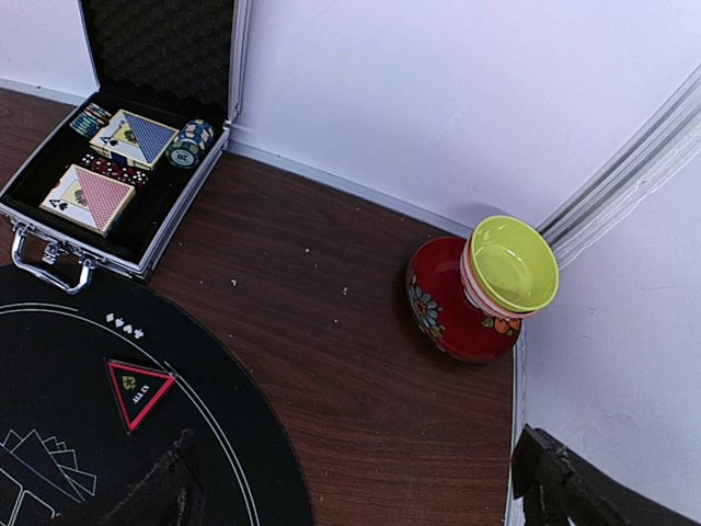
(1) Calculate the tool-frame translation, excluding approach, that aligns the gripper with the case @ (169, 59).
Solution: left by 210 mm, up by 156 mm
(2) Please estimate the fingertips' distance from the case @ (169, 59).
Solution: 424 mm
